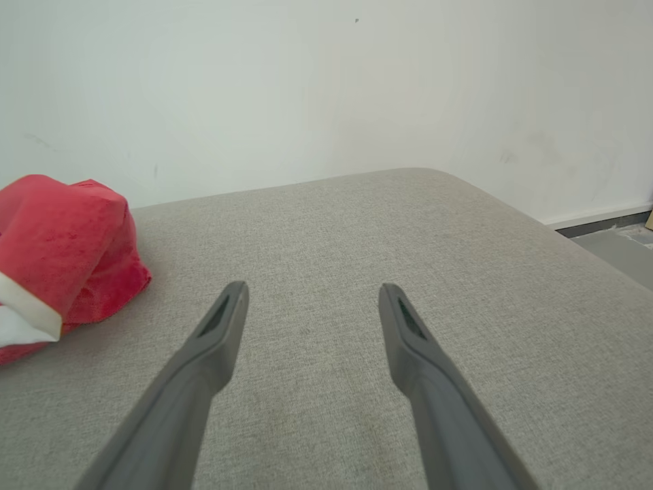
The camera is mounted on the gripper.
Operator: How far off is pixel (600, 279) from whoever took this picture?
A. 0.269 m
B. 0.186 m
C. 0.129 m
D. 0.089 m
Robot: A. 0.269 m
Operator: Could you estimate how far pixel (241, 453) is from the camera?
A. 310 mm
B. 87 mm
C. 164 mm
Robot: C. 164 mm
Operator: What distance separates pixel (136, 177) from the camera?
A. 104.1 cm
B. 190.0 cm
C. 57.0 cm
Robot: C. 57.0 cm
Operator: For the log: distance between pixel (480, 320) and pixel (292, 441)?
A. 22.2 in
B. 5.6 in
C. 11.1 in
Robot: B. 5.6 in
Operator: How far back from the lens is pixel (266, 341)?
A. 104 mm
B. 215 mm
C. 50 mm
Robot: B. 215 mm
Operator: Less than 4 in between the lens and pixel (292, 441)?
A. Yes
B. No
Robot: B. No
